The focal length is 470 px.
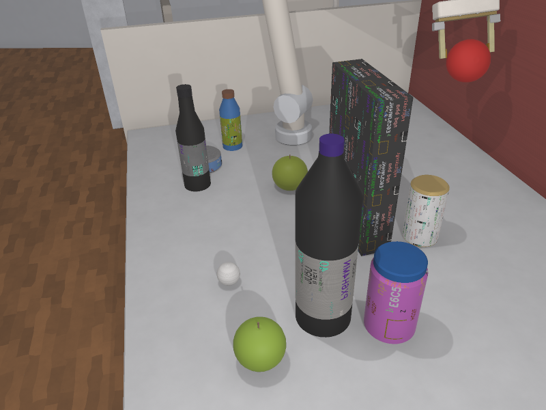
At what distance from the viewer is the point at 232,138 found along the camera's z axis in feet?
3.843

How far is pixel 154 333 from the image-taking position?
721 millimetres

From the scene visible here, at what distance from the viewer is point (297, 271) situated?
26.23 inches

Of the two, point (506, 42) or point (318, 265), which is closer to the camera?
point (318, 265)

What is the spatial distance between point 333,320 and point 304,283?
0.078 meters

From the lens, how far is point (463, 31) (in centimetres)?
115.5

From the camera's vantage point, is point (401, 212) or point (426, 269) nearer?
point (426, 269)

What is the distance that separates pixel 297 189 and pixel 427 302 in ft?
1.049

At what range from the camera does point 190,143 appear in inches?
38.32

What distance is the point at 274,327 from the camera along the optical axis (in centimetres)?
64.4

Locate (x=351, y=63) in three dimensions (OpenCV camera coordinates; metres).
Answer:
(0.138, -0.248, 0.818)

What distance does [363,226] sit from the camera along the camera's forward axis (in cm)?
81.7

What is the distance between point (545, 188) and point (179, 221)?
0.765 metres

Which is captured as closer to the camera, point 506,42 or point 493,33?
point 493,33

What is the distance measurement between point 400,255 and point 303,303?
0.515ft

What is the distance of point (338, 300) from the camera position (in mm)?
665

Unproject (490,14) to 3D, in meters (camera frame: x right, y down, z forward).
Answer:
(0.424, -0.372, 0.911)
